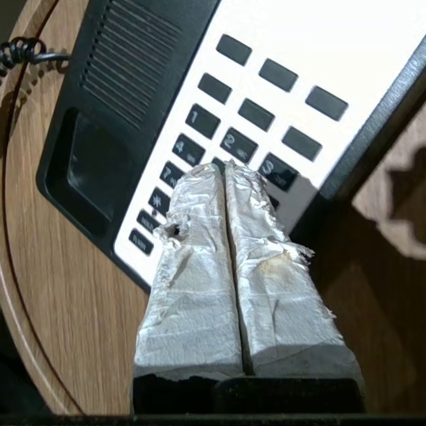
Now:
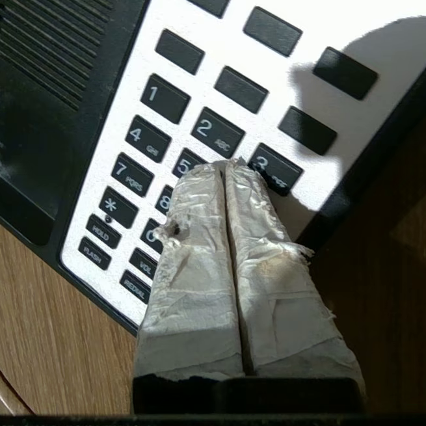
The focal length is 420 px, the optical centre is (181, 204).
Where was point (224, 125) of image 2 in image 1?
[244, 139]
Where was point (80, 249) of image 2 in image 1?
[130, 238]
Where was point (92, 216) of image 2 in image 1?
[142, 211]
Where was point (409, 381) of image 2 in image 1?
[395, 367]
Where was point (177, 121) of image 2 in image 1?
[210, 137]
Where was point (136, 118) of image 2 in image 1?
[181, 135]
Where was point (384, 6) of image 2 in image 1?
[352, 59]
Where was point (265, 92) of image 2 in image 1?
[272, 116]
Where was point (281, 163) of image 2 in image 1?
[283, 167]
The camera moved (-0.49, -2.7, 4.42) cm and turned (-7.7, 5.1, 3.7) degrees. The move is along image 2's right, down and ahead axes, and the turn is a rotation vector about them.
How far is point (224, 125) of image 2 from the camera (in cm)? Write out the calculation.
In image 1: (244, 139)
Lens distortion: small
With the camera's turn undone = (244, 139) rotated by (7.7, -5.1, -3.7) degrees = (201, 78)
Shift in y = 78 − 125 = -47 px
Pixels from centre = 78 − 204 = -126 px
Depth = (focal length × move down − pixels from centre × move ahead) / shift = (420 × (-2.7) − (-126) × 4.42) / (-47) = (-1134 − (-556.92)) / (-47) = -577.08 / (-47) = 12.3 cm
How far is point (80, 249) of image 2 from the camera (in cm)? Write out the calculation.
In image 1: (130, 238)
Lens distortion: small
With the camera's turn undone = (130, 238) rotated by (7.7, -5.1, -3.7) degrees = (92, 186)
Shift in y = 186 − 249 = -63 px
Pixels from centre = 186 − 204 = -18 px
Depth = (focal length × move down − pixels from centre × move ahead) / shift = (420 × (-2.7) − (-18) × 4.42) / (-63) = (-1134 − (-79.56)) / (-63) = -1054.44 / (-63) = 16.7 cm
